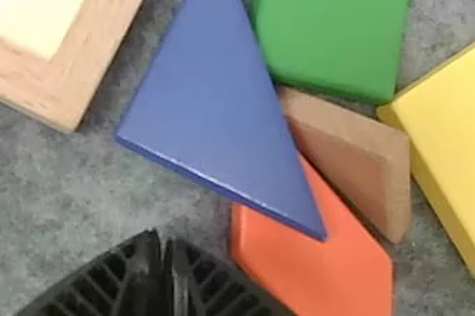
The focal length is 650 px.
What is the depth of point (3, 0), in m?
0.13
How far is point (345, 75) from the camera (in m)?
0.15
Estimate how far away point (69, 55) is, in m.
0.13
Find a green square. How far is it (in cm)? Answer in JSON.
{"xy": [332, 0], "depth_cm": 14.7}
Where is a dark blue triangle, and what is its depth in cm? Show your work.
Location: (205, 117)
Endpoints: (124, 145), (273, 91)
Size in pixels = sqrt((273 - 124)**2 + (145 - 91)**2) = 158 px
Real size ~ 3.3 cm
Distance from the camera = focal length * real size / size in pixels = 650 * 3.3 / 158 = 13.6 cm
